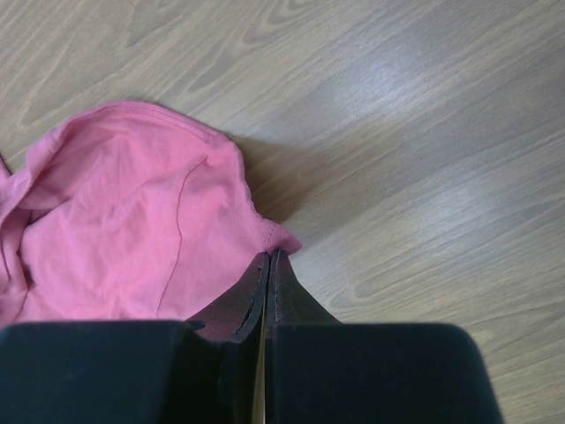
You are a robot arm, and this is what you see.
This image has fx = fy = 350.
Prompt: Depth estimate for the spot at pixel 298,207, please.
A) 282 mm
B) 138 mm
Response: A

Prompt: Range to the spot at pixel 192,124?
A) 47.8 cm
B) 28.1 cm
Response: B

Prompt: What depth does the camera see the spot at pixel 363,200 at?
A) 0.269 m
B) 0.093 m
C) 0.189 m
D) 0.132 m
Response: A

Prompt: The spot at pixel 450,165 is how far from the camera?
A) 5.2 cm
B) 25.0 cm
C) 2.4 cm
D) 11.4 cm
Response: B

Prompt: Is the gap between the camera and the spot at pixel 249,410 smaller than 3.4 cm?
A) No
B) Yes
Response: A

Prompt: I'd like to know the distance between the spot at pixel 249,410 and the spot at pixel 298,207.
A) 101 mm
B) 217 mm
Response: B

